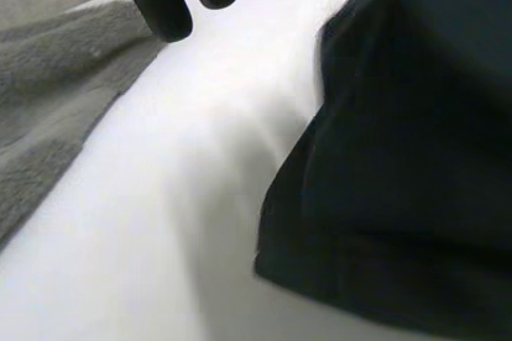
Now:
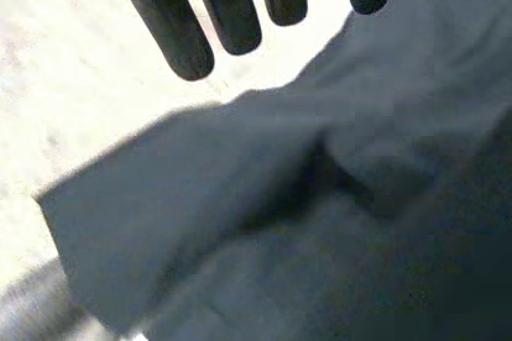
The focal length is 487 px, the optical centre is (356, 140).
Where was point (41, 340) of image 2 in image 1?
[15, 95]
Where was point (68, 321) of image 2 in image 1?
[46, 88]
